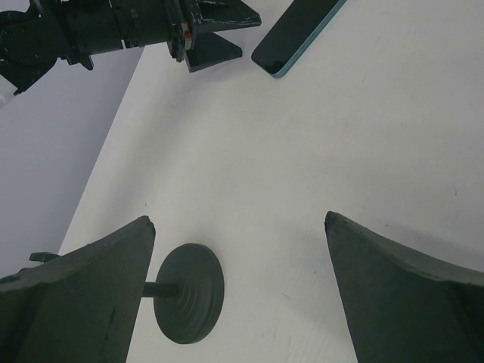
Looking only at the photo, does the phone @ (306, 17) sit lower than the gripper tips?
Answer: no
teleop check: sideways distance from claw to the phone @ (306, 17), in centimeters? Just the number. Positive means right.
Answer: +7.8
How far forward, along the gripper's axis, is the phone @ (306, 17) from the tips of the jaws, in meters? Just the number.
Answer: 0.299
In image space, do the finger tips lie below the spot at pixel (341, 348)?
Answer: no
